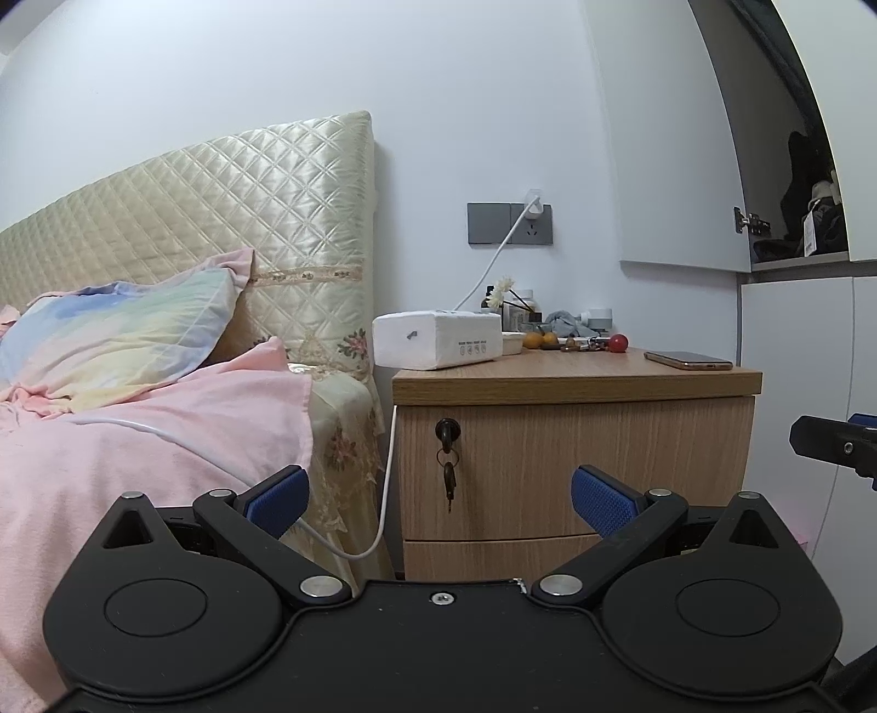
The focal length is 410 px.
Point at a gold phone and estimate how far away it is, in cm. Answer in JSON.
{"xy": [680, 360], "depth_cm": 39.8}
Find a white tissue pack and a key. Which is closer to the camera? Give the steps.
White tissue pack: at (409, 340), depth ~ 40.8 cm
Key: at (449, 469), depth ~ 35.0 cm
Comparison: 35.0 < 40.8
Answer: key
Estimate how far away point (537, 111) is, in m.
0.731
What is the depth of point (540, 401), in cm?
35.5
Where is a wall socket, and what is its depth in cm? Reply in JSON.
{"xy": [488, 221], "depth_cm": 76.2}
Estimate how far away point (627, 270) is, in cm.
76.6
